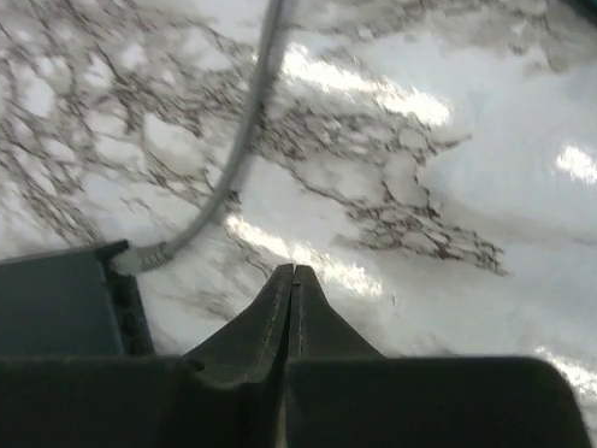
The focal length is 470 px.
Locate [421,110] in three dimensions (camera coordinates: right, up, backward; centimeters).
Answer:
(5.1, 4.7, -19.1)

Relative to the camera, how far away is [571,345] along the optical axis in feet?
0.615

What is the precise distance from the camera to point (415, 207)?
200 millimetres

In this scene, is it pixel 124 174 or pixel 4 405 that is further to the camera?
pixel 124 174

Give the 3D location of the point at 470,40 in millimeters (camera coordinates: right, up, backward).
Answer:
(67, 72, -180)

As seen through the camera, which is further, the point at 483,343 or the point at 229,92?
the point at 229,92

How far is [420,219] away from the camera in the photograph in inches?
7.87

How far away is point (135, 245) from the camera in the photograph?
25.8cm

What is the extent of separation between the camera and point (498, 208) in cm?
18.8

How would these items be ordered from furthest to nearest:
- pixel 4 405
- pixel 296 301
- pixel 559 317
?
pixel 559 317 → pixel 296 301 → pixel 4 405

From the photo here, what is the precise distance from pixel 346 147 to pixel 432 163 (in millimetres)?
38

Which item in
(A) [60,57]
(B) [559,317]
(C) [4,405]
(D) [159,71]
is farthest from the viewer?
(A) [60,57]

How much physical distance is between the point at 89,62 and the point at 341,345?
226 millimetres

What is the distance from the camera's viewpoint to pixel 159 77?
23.3cm

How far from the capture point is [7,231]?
0.960 feet

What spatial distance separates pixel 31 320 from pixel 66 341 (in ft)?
0.084

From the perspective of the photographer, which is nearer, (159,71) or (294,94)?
(294,94)

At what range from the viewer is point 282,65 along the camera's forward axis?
209mm

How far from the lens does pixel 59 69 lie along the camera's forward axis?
0.835 feet

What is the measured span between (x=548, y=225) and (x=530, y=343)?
50mm

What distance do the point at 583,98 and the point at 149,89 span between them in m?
0.193

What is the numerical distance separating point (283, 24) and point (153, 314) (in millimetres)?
166

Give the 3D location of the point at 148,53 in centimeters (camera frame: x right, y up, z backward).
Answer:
(-7.4, 8.4, -23.3)
